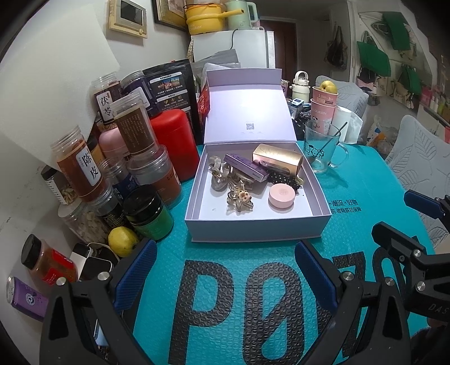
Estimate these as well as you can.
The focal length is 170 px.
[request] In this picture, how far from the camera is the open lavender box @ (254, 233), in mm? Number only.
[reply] 252
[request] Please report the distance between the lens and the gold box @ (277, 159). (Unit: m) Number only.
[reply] 0.326
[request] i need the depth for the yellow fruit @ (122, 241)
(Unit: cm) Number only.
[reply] 23.9
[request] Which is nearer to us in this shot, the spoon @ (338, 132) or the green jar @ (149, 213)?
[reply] green jar
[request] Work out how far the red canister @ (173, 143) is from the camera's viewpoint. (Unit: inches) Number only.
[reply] 13.0
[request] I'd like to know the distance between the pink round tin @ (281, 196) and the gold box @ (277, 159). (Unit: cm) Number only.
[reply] 7.5
